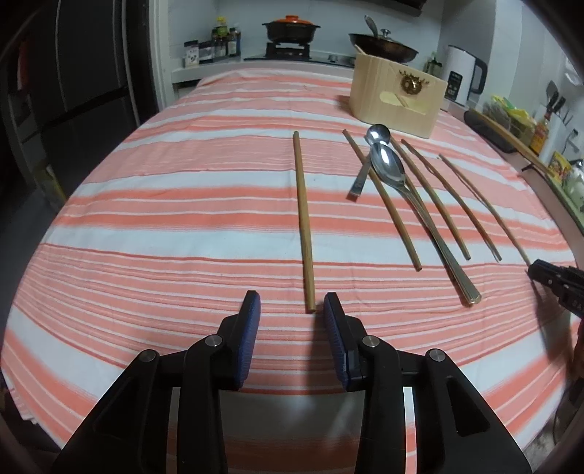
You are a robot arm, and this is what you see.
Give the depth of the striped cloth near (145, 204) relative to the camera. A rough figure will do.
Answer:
~176 mm
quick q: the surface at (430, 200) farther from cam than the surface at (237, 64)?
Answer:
no
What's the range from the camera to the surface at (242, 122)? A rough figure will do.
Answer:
~295 mm
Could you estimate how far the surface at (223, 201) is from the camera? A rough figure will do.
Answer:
~181 mm
